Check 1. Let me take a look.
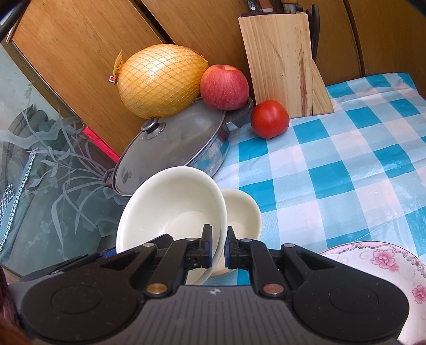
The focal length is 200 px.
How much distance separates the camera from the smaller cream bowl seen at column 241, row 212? 221 mm
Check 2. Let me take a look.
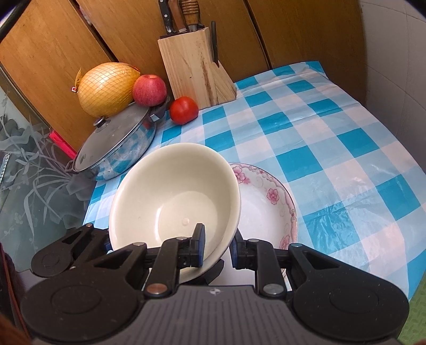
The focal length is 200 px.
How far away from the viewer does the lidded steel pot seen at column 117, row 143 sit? 361 mm
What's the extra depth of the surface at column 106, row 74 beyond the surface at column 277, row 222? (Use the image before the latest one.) 140 mm
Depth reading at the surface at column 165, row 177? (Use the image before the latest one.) 166 mm
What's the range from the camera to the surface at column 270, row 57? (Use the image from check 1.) 265 mm
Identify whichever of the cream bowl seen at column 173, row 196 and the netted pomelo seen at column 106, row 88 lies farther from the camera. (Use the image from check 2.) the netted pomelo
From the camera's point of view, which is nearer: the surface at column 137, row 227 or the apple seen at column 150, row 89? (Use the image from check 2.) the surface at column 137, row 227
